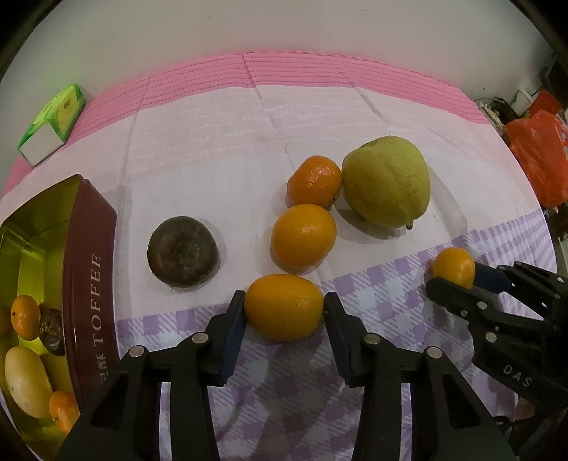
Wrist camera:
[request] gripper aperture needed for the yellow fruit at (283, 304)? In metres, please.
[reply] approximately 0.039 m
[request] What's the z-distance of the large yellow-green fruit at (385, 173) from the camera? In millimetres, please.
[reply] approximately 113 mm
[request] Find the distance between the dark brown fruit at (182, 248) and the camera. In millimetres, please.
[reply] approximately 110 mm
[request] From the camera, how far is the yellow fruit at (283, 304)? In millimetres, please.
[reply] approximately 99 mm
